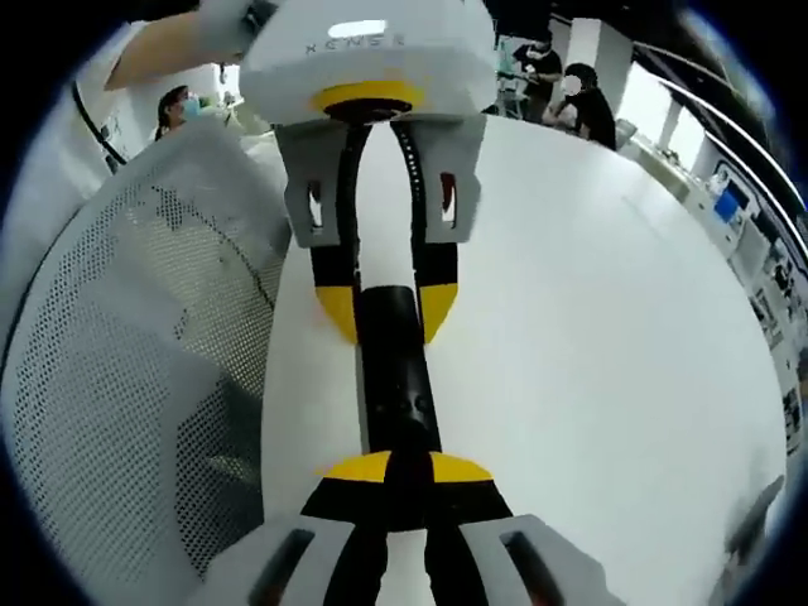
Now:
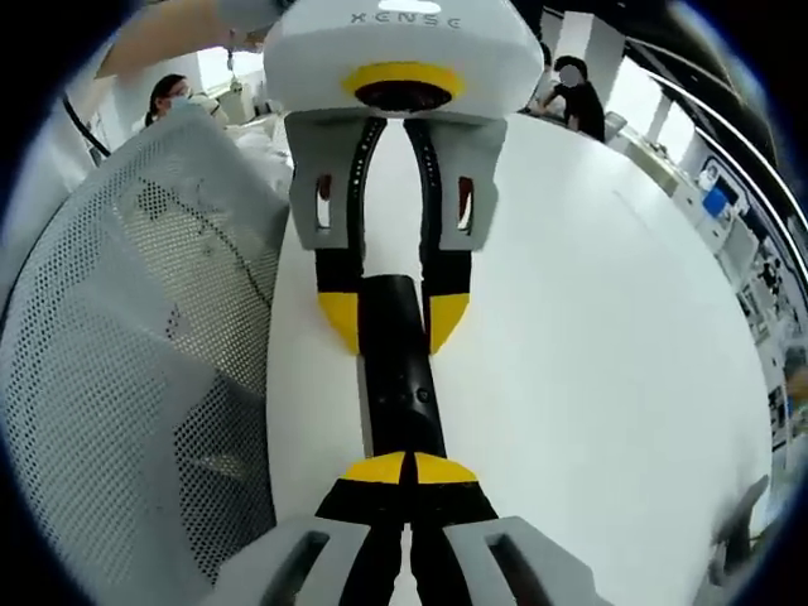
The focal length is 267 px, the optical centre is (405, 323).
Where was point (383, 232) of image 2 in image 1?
[385, 237]
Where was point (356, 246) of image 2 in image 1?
[348, 243]
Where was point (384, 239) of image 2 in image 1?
[386, 243]
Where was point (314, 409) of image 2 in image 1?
[310, 403]
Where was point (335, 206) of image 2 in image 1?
[325, 206]
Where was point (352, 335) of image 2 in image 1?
[350, 326]
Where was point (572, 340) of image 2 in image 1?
[576, 339]
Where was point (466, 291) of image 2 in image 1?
[454, 281]
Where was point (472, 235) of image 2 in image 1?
[457, 228]
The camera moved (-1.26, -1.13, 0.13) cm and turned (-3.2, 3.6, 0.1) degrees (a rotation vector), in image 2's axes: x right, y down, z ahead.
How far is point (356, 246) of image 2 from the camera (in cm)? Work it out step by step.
Match in image 1: (348, 243)
Lens distortion: small
Corrected for the turn = (348, 243) rotated by (3.2, -3.6, -0.1) degrees = (329, 225)
Disparity in x = 329 - 356 = -27 px
Pixels from centre = 329 - 405 = -76 px
Depth = (focal length × move right - pixels from centre × move ahead) / disparity = (267 × (-1.26) - (-76) × 0.13) / (-27) = (-336.42 - (-9.88)) / (-27) = -326.54 / (-27) = 12.1 cm
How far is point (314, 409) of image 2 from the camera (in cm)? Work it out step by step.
Match in image 1: (310, 403)
Lens distortion: small
Corrected for the turn = (310, 403) rotated by (3.2, -3.6, -0.1) degrees = (292, 389)
Disparity in x = 292 - 314 = -22 px
Pixels from centre = 292 - 405 = -113 px
Depth = (focal length × move right - pixels from centre × move ahead) / disparity = (267 × (-1.26) - (-113) × 0.13) / (-22) = (-336.42 - (-14.69)) / (-22) = -321.73 / (-22) = 14.6 cm
